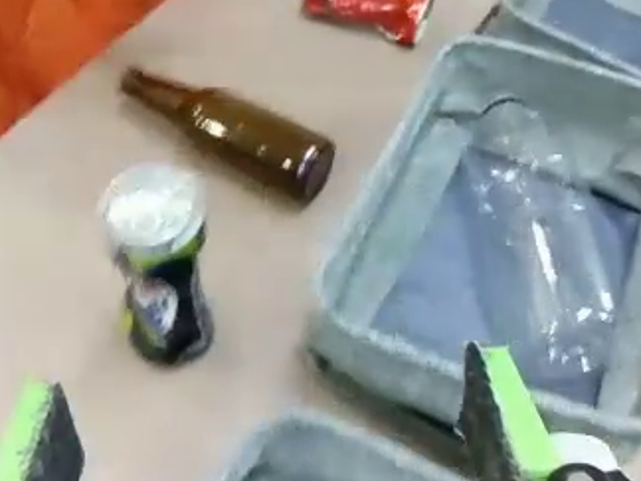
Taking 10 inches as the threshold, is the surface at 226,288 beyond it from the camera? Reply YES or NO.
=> YES
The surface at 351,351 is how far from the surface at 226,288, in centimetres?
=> approx. 13.4 centimetres
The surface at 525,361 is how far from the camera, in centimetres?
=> approx. 47.5 centimetres
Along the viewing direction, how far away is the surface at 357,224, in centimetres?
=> approx. 43.8 centimetres
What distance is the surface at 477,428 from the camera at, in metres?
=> approx. 0.134 metres
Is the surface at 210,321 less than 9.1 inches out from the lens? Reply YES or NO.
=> NO
